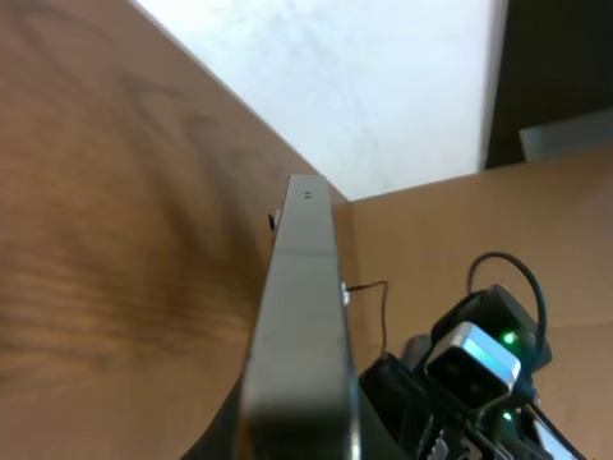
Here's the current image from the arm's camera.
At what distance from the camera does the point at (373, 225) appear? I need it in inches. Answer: 46.8 in
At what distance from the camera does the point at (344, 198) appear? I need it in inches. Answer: 46.1 in
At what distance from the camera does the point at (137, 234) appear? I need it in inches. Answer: 14.4 in
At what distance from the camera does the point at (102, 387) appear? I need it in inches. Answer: 11.8 in
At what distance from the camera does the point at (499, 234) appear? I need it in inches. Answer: 41.5 in
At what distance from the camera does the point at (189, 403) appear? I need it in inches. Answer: 15.4 in
